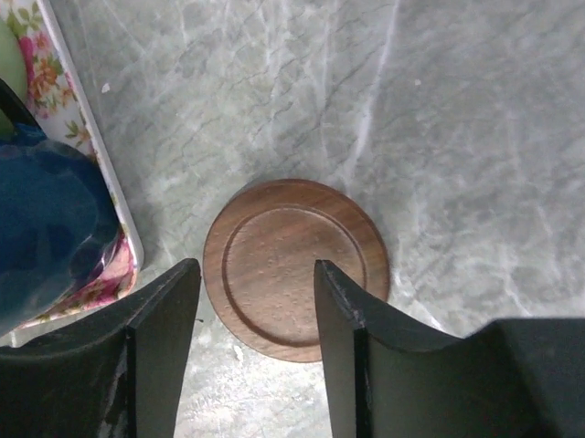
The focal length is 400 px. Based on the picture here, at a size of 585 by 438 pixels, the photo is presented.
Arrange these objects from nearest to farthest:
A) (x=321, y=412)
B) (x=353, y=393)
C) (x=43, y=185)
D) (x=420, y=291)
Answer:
(x=353, y=393) → (x=43, y=185) → (x=420, y=291) → (x=321, y=412)

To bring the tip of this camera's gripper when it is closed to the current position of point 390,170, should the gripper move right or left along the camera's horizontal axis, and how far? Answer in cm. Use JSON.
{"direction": "right", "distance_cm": 5.6}

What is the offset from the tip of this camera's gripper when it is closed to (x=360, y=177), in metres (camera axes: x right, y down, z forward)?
(0.044, -0.037, 0.030)

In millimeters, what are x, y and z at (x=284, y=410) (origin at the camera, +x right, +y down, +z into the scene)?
(-4, 102, 210)

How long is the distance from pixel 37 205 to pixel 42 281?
0.100 ft

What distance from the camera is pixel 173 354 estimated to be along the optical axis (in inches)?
4.18

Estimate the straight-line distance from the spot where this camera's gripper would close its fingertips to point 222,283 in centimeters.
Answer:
5.4

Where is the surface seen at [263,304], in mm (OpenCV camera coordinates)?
(-15, 42, 197)

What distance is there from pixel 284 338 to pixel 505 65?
153 millimetres

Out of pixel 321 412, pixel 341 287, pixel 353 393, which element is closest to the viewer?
pixel 353 393

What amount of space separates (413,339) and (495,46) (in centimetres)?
13.6

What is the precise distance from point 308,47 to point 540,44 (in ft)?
0.295

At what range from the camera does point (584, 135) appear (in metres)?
0.158

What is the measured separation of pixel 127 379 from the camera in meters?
0.074

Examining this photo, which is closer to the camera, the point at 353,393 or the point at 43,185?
the point at 353,393

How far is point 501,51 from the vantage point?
158mm

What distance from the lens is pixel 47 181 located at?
161mm

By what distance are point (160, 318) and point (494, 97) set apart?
0.491ft

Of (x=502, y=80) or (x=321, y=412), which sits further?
(x=321, y=412)

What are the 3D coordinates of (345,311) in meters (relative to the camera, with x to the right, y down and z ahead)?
(0.012, 0.021, 0.091)

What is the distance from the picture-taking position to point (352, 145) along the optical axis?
177 mm

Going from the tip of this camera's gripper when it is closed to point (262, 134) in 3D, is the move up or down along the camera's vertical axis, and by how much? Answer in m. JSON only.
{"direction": "up", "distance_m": 0.057}

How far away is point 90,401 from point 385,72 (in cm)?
15.8

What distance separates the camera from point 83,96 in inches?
7.55

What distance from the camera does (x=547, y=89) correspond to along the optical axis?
157mm

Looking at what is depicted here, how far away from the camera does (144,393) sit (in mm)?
83

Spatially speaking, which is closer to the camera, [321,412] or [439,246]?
[439,246]
